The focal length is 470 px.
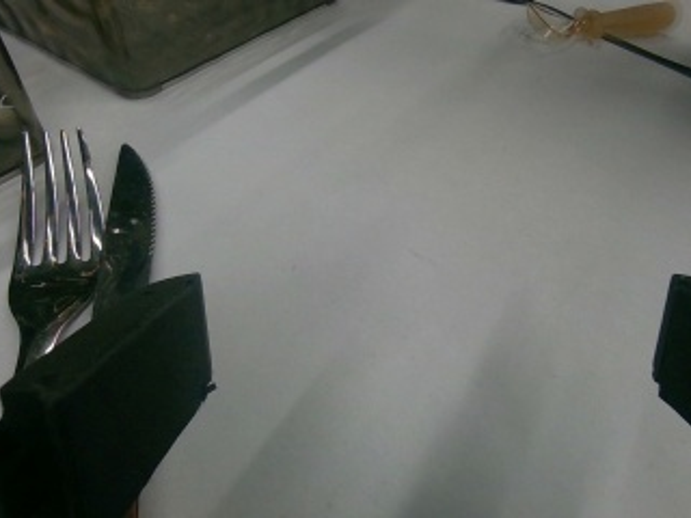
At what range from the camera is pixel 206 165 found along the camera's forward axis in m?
0.18

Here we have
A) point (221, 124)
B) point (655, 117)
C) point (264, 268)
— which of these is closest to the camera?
point (264, 268)

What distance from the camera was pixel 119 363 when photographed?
0.07 metres

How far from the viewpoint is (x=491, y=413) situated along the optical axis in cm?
13.2

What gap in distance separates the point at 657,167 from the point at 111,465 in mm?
245

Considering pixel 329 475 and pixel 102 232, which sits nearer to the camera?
pixel 329 475

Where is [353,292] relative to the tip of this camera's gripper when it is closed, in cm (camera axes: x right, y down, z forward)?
(-1.7, 0.3, 4.2)

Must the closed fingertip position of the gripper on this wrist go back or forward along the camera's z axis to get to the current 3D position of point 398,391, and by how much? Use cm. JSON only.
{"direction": "forward", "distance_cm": 2.2}

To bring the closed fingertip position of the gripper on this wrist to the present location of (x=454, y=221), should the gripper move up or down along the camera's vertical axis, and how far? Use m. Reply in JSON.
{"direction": "up", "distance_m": 0.022}

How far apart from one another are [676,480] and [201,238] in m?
0.16

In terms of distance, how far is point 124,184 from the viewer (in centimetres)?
16.9

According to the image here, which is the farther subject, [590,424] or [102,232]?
[102,232]

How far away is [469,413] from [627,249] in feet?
0.33

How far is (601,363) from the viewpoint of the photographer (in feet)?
0.48

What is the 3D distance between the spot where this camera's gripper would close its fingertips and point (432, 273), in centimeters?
5.1

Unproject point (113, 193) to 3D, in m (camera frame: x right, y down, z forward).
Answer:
(-0.078, -0.022, 0.166)

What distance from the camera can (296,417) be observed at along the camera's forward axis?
0.419 ft

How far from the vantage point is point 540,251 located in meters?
0.17

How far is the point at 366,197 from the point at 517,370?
3.30 inches

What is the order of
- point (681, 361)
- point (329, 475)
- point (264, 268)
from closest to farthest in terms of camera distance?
point (681, 361) → point (329, 475) → point (264, 268)

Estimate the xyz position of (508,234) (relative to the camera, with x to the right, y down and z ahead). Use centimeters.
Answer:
(6.3, -1.0, 17.6)

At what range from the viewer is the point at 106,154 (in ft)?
0.60

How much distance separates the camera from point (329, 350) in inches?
5.53

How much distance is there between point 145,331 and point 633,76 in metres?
0.30

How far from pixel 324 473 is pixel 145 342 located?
0.07 meters

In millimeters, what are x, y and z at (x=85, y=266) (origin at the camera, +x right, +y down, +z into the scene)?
(-78, 2, 148)

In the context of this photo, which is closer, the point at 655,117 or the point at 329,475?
the point at 329,475
